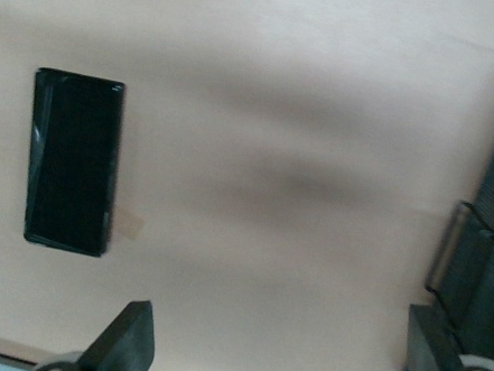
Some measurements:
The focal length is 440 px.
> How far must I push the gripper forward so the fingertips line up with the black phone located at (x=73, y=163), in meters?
0.208
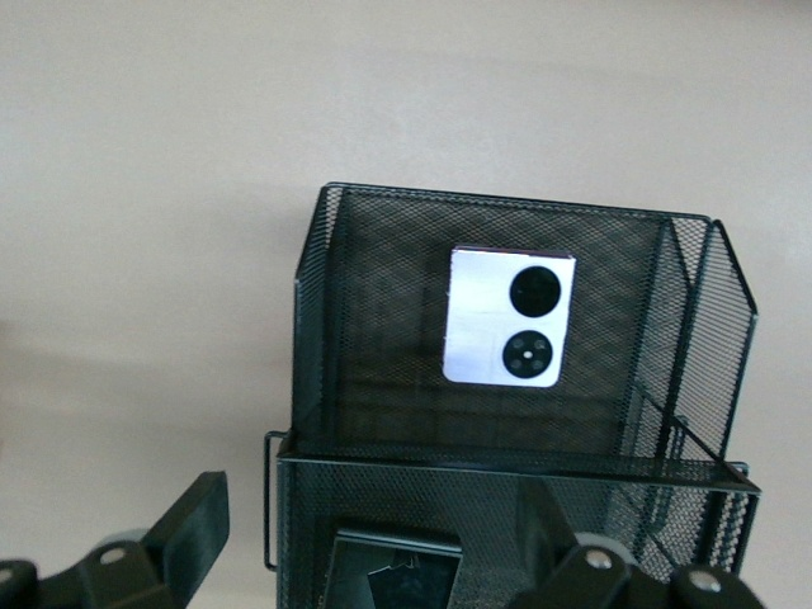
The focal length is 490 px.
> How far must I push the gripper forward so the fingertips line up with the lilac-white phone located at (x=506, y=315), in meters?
0.142
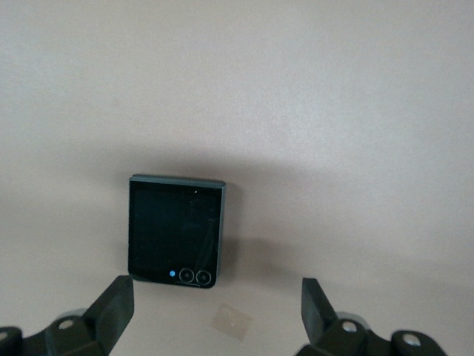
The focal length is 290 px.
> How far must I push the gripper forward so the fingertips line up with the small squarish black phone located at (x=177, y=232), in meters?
0.058
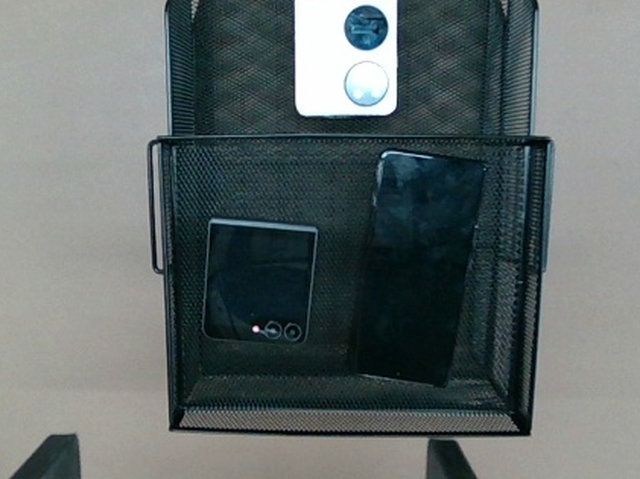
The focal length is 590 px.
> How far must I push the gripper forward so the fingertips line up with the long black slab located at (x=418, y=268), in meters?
0.243
